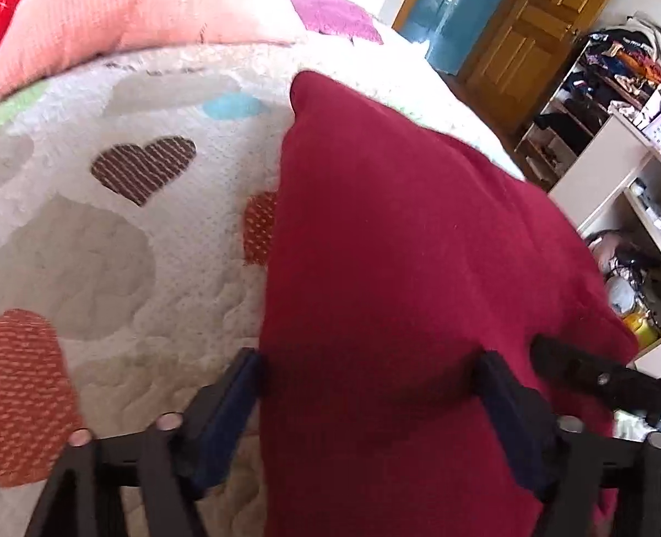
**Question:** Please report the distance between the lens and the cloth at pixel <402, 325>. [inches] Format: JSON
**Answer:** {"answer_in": 4.3}

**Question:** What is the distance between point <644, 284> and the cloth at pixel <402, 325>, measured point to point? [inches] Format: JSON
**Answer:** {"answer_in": 60.9}

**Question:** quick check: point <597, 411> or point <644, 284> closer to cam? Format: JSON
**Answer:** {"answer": "point <597, 411>"}

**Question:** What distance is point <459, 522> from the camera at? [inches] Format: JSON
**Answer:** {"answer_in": 3.2}

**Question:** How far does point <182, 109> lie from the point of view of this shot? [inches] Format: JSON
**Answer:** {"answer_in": 9.4}

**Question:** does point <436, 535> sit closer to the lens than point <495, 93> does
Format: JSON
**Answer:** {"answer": true}

